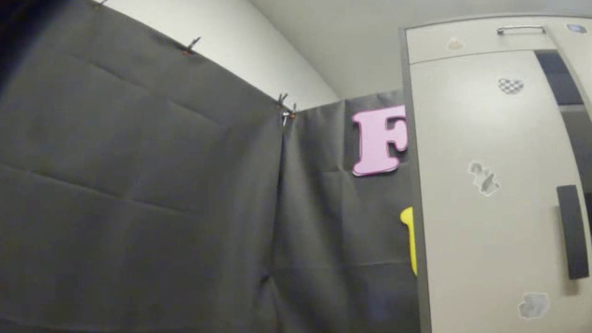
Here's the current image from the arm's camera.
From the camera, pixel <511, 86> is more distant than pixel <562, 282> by 18 centimetres.
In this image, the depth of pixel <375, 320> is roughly 95 centimetres.
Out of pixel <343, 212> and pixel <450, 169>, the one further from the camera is pixel <343, 212>.
